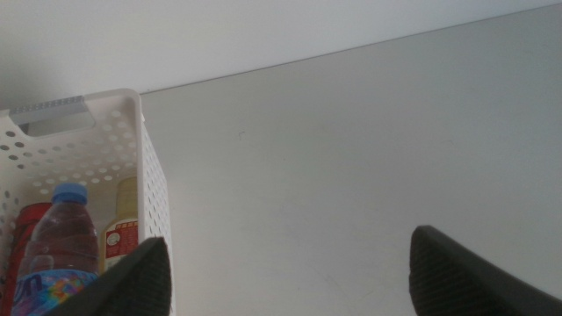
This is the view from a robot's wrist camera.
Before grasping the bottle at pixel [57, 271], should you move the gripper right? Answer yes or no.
No.
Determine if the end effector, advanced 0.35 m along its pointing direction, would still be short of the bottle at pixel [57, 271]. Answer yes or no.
No.
